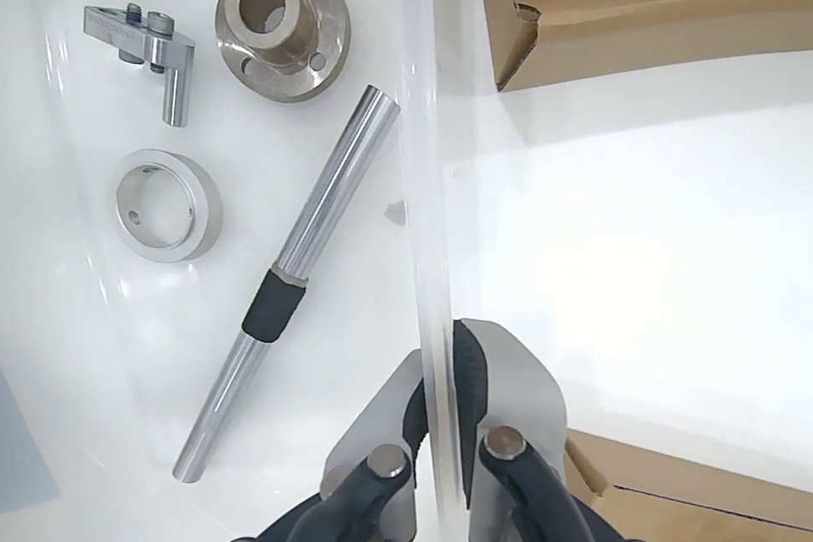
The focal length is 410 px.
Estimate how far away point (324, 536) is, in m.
0.07
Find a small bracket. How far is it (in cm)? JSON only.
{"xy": [149, 44], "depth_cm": 16.4}
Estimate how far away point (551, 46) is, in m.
0.13
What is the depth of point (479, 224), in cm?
20.8
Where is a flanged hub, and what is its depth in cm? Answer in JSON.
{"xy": [284, 26], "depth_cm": 15.9}
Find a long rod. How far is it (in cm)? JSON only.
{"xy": [301, 257], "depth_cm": 19.4}
